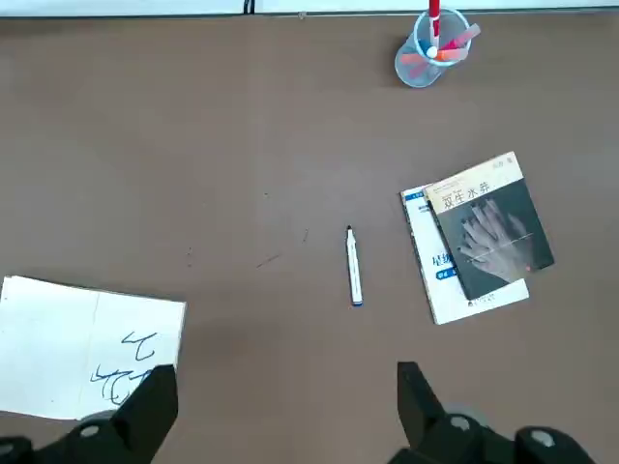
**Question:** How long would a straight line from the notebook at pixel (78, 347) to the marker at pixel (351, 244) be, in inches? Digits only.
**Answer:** 18.8

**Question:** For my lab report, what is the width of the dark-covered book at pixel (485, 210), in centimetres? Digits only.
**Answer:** 16.1

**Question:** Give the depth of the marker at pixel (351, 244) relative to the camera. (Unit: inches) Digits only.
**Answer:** 25.0

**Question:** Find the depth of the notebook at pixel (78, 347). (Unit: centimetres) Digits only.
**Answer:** 60.2

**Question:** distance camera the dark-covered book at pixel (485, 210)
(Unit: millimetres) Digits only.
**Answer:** 628

